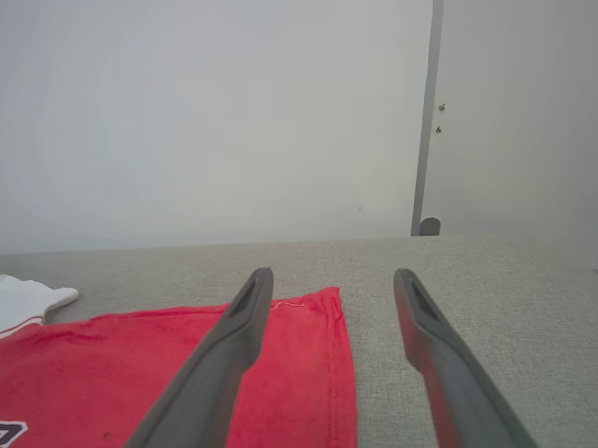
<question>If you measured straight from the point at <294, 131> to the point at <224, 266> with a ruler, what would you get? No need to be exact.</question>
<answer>The actual distance between the point at <294, 131> and the point at <224, 266> is close to 26cm.</answer>
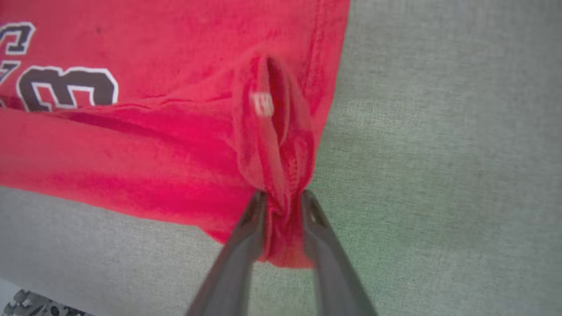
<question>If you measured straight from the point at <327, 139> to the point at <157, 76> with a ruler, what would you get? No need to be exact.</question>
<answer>The actual distance between the point at <327, 139> and the point at <157, 76> is close to 11cm.</answer>
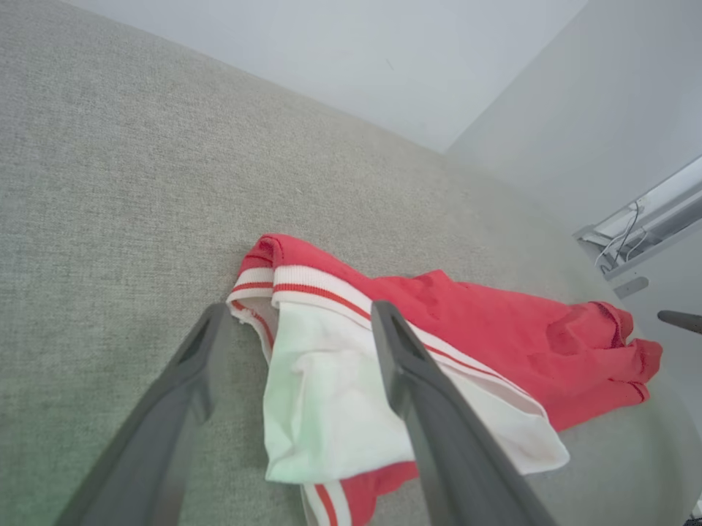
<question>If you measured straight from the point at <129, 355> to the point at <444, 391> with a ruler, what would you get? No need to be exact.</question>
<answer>The actual distance between the point at <129, 355> and the point at <444, 391> is close to 12cm.</answer>
